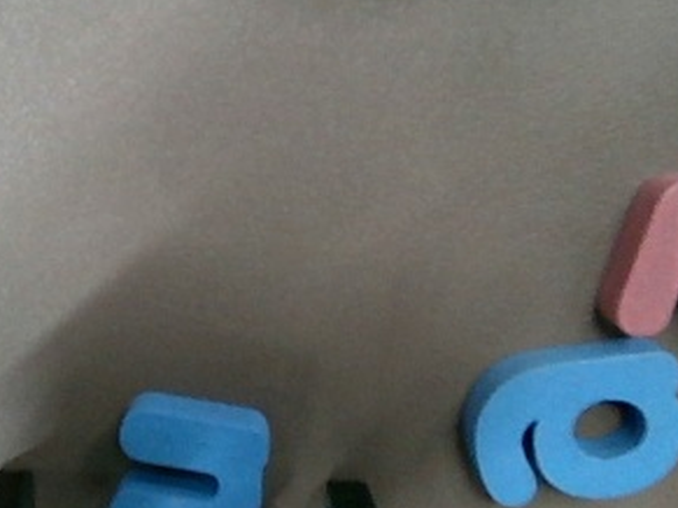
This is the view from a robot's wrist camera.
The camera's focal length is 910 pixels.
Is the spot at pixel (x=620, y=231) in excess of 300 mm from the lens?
No

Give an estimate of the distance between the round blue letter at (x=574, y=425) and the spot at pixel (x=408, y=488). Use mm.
29 mm

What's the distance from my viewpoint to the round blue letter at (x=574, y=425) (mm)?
155 mm

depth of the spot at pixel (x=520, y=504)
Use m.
0.151 m

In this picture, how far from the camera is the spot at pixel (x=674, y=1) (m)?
0.140 m

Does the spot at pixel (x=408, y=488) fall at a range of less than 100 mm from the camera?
No

